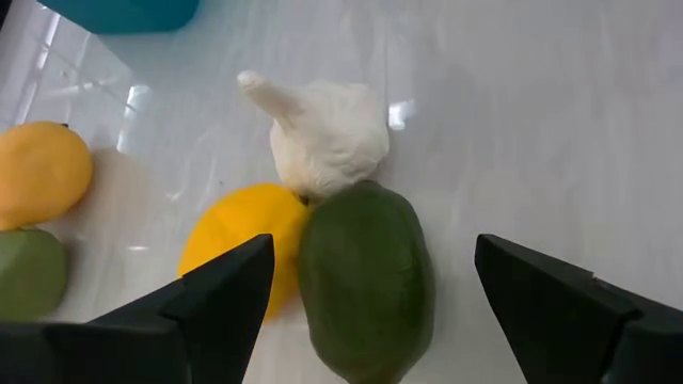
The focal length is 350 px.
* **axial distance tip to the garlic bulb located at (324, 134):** 1.7 inches.
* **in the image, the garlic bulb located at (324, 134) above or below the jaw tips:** Above.
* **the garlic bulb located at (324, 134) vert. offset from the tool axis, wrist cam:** 1.2 inches up.
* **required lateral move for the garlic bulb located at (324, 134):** Left.
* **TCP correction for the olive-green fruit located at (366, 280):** 0.1 inches to the left and 0.3 inches down.
